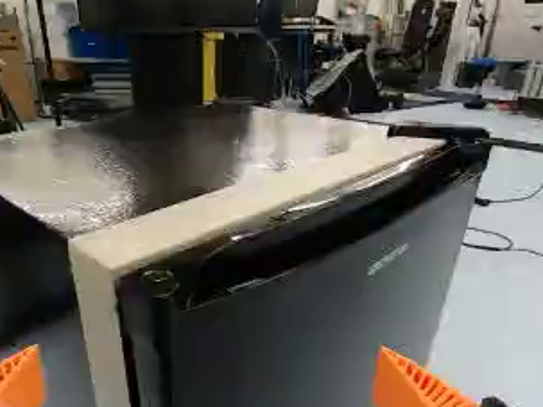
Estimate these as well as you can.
Estimate how far from the lens point (18, 214) is.
Answer:
It's roughly 0.28 m from the lens.
Which of these is closer to the viewer: point (176, 230) or point (246, 52)?
Answer:
Point (176, 230), by the look of it.
Can you tell how far point (22, 54) is from the camera?
Answer:
4.47 m from the camera.
In this picture, how far from the camera is point (20, 56)?
Answer:
Point (20, 56) sits about 4.46 m away.
What depth would a depth sensor at the camera report for point (77, 97)?
Answer:
Roughly 4.78 m.
